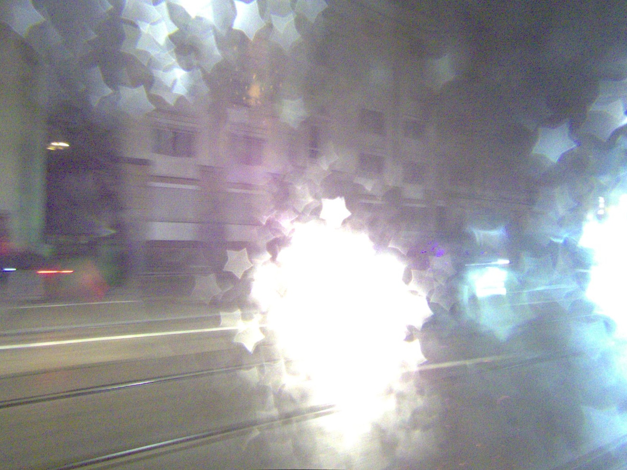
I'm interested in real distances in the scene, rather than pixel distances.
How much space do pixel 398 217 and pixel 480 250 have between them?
18.1 m

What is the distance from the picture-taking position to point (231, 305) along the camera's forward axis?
904cm

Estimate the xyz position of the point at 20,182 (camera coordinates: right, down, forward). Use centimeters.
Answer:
(-1703, -294, 2197)

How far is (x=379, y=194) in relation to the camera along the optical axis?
984 inches

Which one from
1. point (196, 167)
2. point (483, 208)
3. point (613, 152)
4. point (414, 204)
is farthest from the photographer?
point (483, 208)

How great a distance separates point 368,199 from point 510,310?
16570 millimetres

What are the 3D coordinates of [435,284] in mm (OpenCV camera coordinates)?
(2164, 854, 6955)

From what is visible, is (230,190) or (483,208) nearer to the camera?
(230,190)

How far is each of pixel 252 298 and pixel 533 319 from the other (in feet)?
20.0

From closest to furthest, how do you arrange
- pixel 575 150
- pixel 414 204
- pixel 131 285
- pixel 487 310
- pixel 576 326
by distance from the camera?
pixel 576 326 < pixel 487 310 < pixel 131 285 < pixel 414 204 < pixel 575 150

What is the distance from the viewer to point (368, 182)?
2479cm

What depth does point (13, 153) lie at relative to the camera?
65.2 ft

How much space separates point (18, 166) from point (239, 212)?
13509mm

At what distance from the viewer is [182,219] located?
1874 centimetres

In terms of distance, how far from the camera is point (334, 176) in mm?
23532

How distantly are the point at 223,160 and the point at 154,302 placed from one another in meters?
11.5

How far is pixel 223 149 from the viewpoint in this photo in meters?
19.6

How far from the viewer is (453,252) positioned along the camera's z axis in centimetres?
750

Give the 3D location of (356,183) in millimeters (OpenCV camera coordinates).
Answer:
(2666, -3109, 24171)

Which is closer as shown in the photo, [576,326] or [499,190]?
[576,326]

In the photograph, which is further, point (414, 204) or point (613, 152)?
point (414, 204)

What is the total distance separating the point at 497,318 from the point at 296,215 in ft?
17.5

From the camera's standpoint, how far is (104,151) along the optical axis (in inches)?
1340
